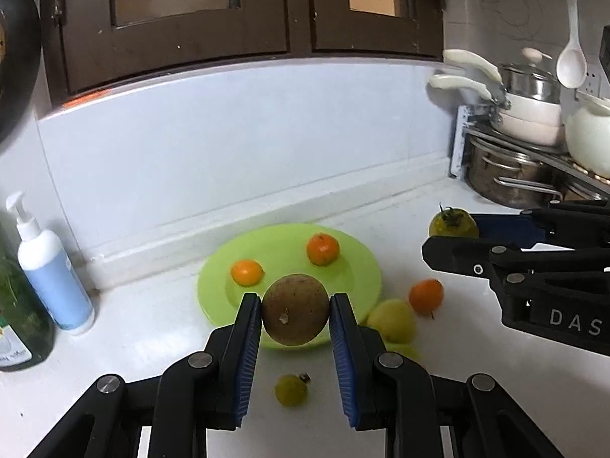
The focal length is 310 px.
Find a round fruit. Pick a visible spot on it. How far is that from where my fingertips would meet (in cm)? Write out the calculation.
Where the fingertips would meet: pixel (293, 304), depth ≈ 13.1 cm
Round fruit: pixel (294, 310), depth ≈ 10.6 cm
Forward = object depth - fingertip depth = 10.6 - 13.1 = -2.5 cm
Right of the fingertips ≈ 0.0 cm
Down from the fingertips ≈ -0.4 cm
Total distance = √(forward² + right² + down²) = √((-2.5)² + 0.0² + (-0.4)²) = 2.5 cm
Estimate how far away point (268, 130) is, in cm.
41.3
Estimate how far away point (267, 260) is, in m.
0.412
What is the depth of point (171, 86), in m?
0.325
